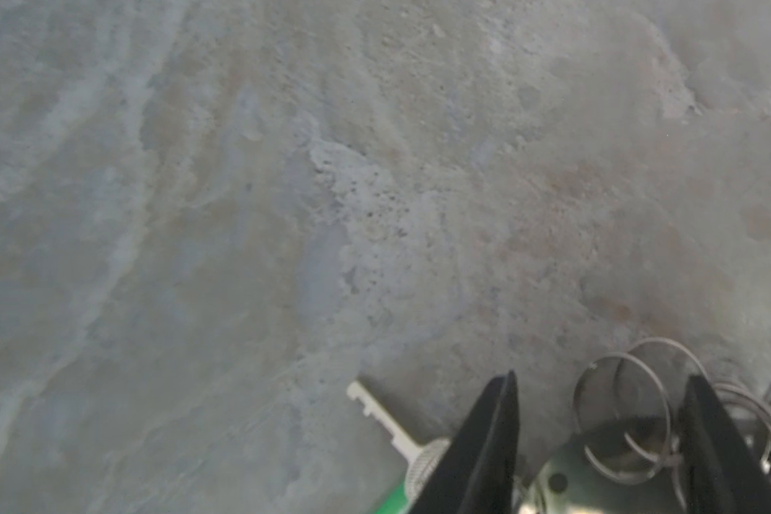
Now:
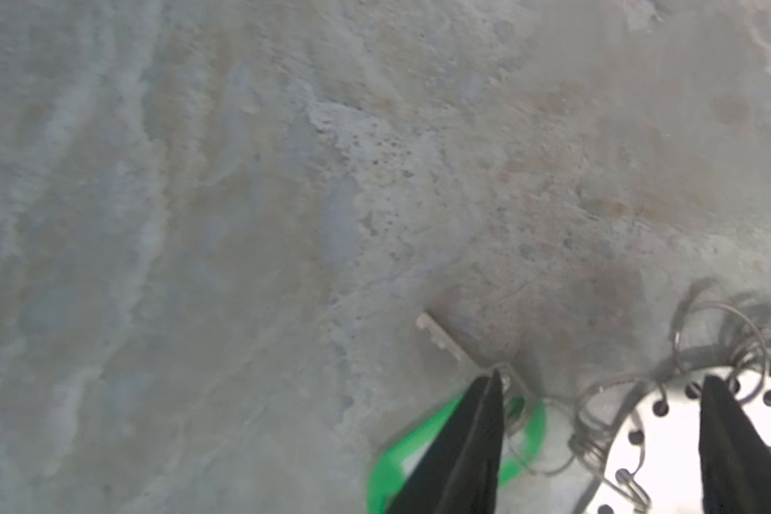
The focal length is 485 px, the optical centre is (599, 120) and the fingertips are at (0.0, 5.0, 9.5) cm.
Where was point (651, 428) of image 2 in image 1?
out of view
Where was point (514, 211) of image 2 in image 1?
[508, 294]
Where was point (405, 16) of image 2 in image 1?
[427, 65]
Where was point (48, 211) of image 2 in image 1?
[27, 205]
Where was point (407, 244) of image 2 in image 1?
[387, 309]
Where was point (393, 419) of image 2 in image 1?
[339, 503]
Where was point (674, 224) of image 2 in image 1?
[683, 342]
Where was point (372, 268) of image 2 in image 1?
[345, 329]
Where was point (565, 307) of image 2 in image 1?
[548, 412]
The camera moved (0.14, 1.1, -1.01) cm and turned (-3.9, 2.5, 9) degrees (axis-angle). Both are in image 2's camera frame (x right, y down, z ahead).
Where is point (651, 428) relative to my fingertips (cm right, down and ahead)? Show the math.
In image 1: out of view, so can't triangulate
Depth ≈ 12.2 cm
Right of the camera ≈ 1.3 cm
Down from the camera ≈ 7.3 cm
Offset = (right, down, depth) - fingertips = (1.3, 7.3, 12.2) - (0.0, 5.0, 9.5) = (1.3, 2.3, 2.7) cm
Would the fingertips close on that exact spot? no
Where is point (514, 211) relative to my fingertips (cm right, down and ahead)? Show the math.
In image 1: (508, 294)
Lens distortion: small
Corrected for the turn = (508, 294) rotated by (3.9, -2.5, -9) degrees = (514, 272)
Shift in y = 272 - 211 = 61 px
Pixels from centre = 272 - 120 = 152 px
Depth = (focal length · move down - pixels from centre · move ahead) / shift = (485 · 1.1 - 152 · (-1.01)) / 61 = (533.5 - (-153.52)) / 61 = 687.02 / 61 = 11.3 cm
Right of the camera = (x - centre x) · depth / focal length = (514 - 599) · 11.3 / 485 = -2.0 cm
Down from the camera = (y - centre y) · depth / focal length = (211 - 120) · 11.3 / 485 = 2.1 cm
Offset = (right, down, depth) - fingertips = (-2.0, 2.1, 11.3) - (0.0, 5.0, 9.5) = (-2.0, -2.9, 1.8) cm
Would the fingertips close on that exact spot? no
